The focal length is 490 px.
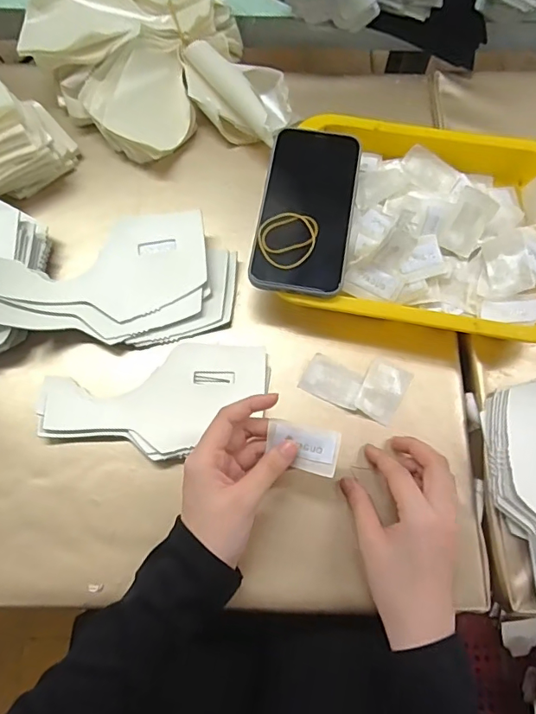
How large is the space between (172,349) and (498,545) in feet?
1.024

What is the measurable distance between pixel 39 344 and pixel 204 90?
0.942 feet

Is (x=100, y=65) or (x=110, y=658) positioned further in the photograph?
(x=100, y=65)

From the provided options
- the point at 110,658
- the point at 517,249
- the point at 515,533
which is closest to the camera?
the point at 110,658

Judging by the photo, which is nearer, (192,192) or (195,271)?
(195,271)

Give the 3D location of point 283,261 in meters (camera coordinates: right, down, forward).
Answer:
(0.013, -0.080, 0.413)

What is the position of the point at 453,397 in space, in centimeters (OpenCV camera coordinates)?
(16.2, 3.5, 43.2)

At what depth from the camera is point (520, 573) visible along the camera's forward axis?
38.2cm

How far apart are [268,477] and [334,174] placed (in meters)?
0.269

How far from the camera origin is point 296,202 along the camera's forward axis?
0.429 meters

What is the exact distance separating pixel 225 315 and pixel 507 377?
0.253 meters

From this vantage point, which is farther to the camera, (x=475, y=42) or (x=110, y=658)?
(x=475, y=42)

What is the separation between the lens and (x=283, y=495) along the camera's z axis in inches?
16.12

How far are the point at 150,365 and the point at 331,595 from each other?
23.7cm

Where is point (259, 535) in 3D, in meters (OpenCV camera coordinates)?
(-0.007, 0.144, 0.398)

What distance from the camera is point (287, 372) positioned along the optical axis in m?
0.432

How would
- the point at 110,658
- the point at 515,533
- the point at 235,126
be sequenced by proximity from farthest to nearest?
the point at 235,126, the point at 515,533, the point at 110,658

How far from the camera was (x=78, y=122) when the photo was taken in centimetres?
49.9

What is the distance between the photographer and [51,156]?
0.453 metres

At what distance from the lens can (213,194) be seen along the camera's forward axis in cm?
50.0

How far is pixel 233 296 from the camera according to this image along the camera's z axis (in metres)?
0.448

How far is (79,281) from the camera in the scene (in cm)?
43.4

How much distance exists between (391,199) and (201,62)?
0.221m
